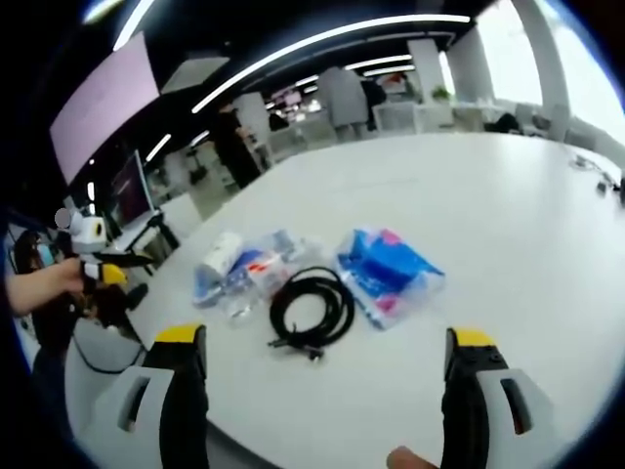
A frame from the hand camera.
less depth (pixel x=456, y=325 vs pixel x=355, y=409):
pixel x=355, y=409
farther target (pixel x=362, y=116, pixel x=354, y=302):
pixel x=362, y=116
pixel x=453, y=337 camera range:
0.083 meters
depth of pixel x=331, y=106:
1.833 meters
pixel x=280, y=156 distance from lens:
2.695 meters
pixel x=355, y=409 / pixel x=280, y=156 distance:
2.930 meters
